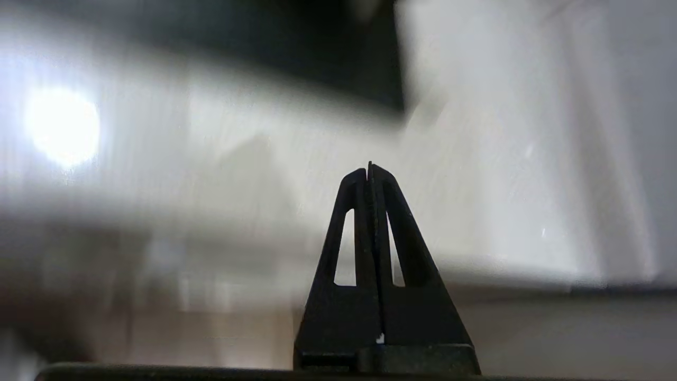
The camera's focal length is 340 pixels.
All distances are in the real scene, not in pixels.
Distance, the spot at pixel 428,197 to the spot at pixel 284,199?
12.7 centimeters.
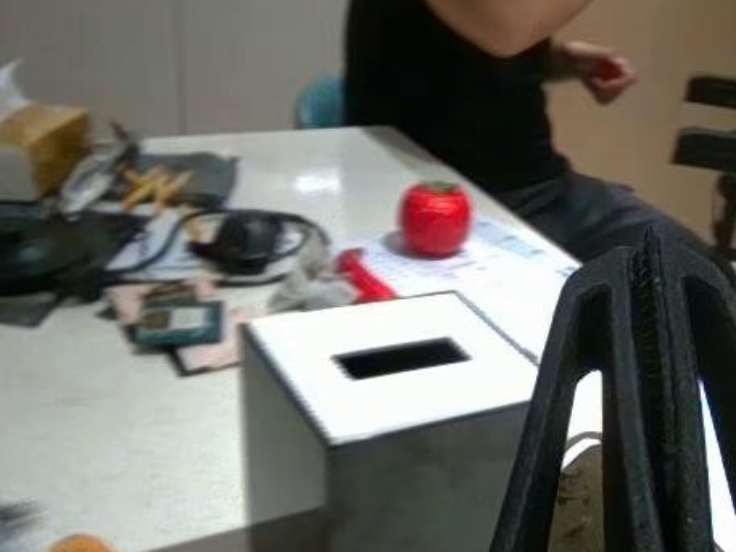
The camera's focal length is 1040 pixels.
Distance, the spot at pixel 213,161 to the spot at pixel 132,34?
111.7 centimeters.
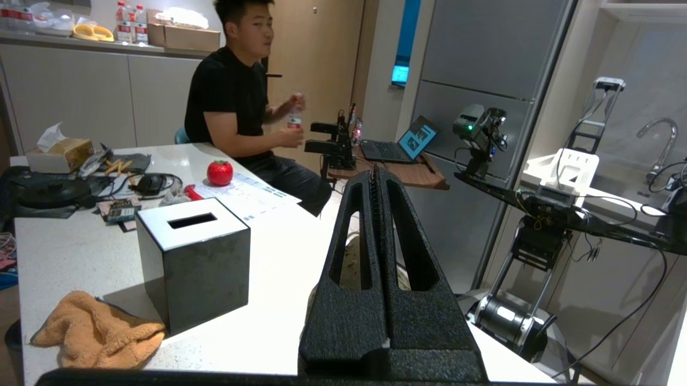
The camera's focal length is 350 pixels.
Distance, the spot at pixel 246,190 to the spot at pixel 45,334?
60.6 centimeters.
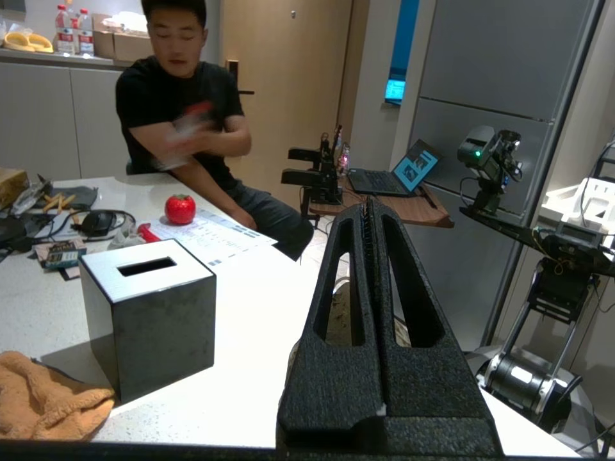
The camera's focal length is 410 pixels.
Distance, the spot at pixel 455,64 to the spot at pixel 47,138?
196.5 centimeters.
